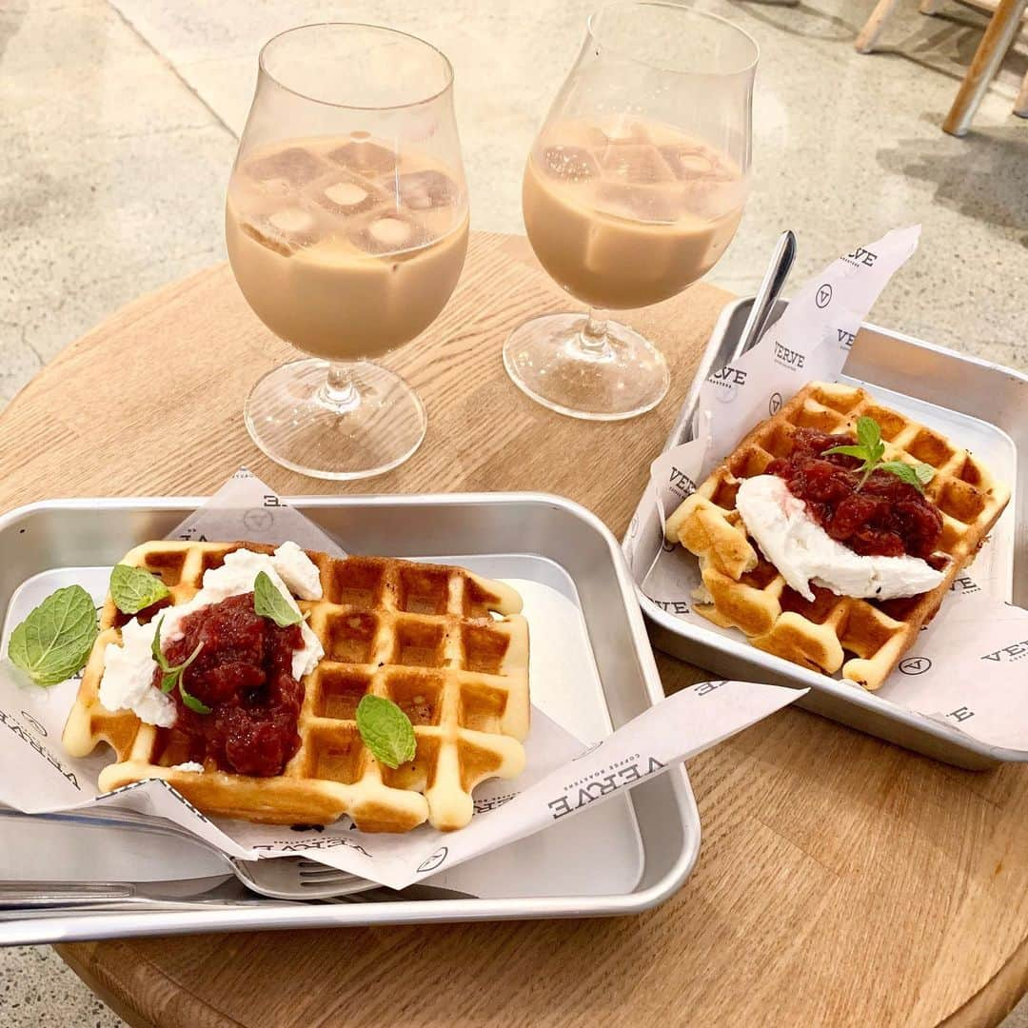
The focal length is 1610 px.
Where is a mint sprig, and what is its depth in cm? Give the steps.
Pixel: (876, 453)
Edge pixels: (833, 446), (927, 484)
Size in pixels = sqrt((927 - 833)^2 + (484 - 446)^2) = 101 px
Physical size: about 3.9 cm
Distance from the camera = focal length * physical size / size in pixels = 1610 * 3.9 / 101 = 62.2 cm
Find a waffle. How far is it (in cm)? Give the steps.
Pixel: (364, 653)
Edge pixels: (68, 719), (524, 682)
Size in pixels = sqrt((524 - 68)^2 + (719 - 682)^2) = 457 px
Physical size: about 15.5 cm
Distance from the camera = focal length * physical size / size in pixels = 1610 * 15.5 / 457 = 54.6 cm
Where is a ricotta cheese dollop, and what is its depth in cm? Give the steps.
Pixel: (215, 589)
Edge pixels: (100, 694), (311, 563)
Size in pixels = sqrt((311 - 100)^2 + (694 - 563)^2) = 248 px
Physical size: about 8.1 cm
Distance from the camera = focal length * physical size / size in pixels = 1610 * 8.1 / 248 = 52.6 cm
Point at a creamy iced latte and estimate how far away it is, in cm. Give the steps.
Pixel: (345, 242)
Edge pixels: (226, 221), (462, 262)
Size in pixels = sqrt((462 - 226)^2 + (262 - 221)^2) = 240 px
Physical size: about 8.6 cm
Distance from the camera = focal length * physical size / size in pixels = 1610 * 8.6 / 240 = 57.7 cm
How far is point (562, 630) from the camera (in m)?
0.59
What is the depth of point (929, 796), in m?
0.55
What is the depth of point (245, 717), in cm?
50.8
